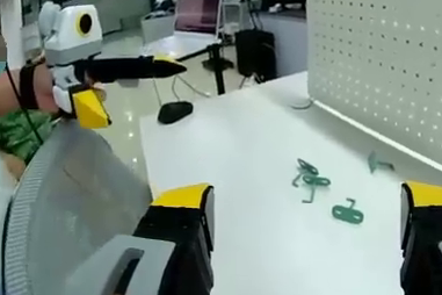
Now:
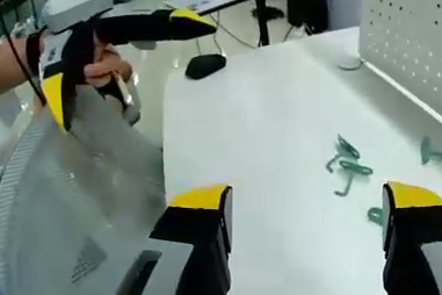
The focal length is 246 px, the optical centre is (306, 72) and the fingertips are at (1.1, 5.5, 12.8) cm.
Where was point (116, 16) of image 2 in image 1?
[107, 59]
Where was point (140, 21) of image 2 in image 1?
[128, 63]
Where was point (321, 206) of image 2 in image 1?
[292, 212]
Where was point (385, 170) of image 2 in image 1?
[340, 180]
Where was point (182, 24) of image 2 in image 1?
[163, 67]
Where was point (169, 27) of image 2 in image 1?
[153, 68]
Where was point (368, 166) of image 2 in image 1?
[327, 178]
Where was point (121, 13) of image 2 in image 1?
[110, 56]
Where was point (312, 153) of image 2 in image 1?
[277, 174]
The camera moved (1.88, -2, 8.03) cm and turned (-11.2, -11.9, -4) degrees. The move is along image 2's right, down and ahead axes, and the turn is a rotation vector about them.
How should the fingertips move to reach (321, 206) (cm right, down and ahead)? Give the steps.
In image 1: (292, 212)
Lens distortion: too large to triangulate
Depth by eye ≈ 25.1 cm
Right of the camera ≈ 1.7 cm
Down from the camera ≈ 15.3 cm
Offset = (right, down, depth) - fingertips = (1.7, 15.3, 25.1) - (1.1, 5.5, 12.8) = (0.6, 9.8, 12.3) cm
Would the fingertips close on that exact spot? no
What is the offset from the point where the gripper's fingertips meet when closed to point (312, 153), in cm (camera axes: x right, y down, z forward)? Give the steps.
In image 1: (277, 174)
Lens distortion: too large to triangulate
Depth by eye ≈ 32.2 cm
Right of the camera ≈ 0.8 cm
Down from the camera ≈ 11.1 cm
Offset = (right, down, depth) - fingertips = (0.8, 11.1, 32.2) - (1.1, 5.5, 12.8) = (-0.3, 5.6, 19.4) cm
Would the fingertips close on that exact spot? no
